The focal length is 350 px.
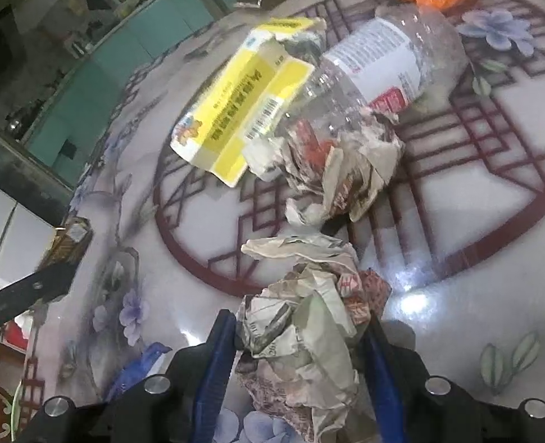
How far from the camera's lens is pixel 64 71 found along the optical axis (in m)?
2.341

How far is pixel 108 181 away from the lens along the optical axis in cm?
43.4

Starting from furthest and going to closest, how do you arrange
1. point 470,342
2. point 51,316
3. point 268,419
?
point 51,316, point 268,419, point 470,342

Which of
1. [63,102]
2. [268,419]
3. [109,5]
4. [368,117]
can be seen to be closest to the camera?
[268,419]

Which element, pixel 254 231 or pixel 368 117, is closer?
pixel 368 117

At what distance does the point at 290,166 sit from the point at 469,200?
10.1 cm

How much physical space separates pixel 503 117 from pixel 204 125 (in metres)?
0.213

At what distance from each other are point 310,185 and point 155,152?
0.280m

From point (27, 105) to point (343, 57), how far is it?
2.445m

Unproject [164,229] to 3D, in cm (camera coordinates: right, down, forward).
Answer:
(-9.6, 0.6, 29.8)

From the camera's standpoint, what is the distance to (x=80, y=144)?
207.4 centimetres

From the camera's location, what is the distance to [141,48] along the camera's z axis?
93.47 inches

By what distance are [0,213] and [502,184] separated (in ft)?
6.524

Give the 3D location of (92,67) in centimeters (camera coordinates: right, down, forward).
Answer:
(-148.5, -126.8, 235.4)

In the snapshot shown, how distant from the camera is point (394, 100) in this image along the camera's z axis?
201 mm

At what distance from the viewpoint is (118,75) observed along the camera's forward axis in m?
2.539

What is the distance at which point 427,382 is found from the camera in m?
0.072

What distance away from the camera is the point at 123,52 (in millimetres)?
2369

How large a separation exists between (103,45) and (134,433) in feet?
9.815

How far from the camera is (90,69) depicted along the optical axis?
232.0 cm

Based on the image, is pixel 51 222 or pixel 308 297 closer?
pixel 308 297

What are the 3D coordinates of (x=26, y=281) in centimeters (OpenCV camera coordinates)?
(-16.9, 3.9, 19.0)

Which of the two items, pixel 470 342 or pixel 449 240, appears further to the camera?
pixel 449 240
